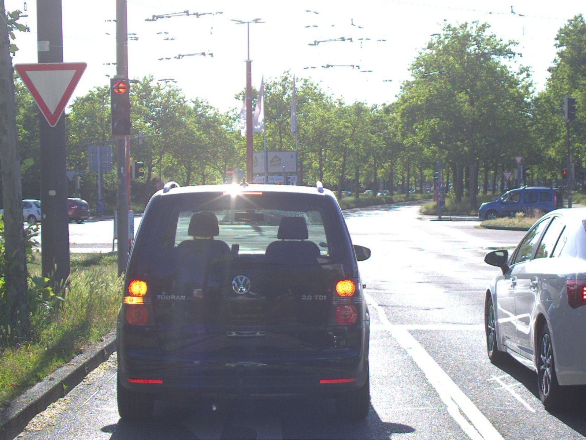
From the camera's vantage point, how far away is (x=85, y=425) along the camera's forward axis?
859cm

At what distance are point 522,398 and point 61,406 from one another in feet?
11.6

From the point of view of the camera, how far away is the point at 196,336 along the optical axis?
790 centimetres

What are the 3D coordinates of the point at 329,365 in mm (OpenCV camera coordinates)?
(232, 915, 7980)

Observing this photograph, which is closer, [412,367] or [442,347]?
[412,367]

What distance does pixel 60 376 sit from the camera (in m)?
10.0

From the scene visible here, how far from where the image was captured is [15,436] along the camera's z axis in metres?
7.71

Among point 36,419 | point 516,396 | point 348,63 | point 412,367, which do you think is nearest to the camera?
point 36,419

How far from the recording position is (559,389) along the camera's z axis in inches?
354

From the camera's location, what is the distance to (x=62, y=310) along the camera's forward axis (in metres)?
12.8

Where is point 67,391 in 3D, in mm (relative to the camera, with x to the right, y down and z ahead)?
(-1698, 1277, 9423)

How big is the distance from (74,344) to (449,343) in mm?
4073

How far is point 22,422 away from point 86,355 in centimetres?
329

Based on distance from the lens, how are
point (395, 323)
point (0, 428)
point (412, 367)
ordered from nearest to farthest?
point (0, 428)
point (412, 367)
point (395, 323)

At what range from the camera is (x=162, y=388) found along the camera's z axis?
8005 mm

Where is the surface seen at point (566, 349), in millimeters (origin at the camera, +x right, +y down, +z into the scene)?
(1878, 883, 8638)

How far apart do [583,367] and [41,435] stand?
3608 millimetres

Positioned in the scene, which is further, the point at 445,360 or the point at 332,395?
the point at 445,360

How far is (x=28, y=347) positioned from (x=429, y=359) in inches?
148

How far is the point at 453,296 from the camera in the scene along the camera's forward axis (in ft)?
66.5

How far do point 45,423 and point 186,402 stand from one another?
3.17 feet

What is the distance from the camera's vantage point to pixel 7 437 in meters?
7.53

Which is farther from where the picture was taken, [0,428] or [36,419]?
[36,419]
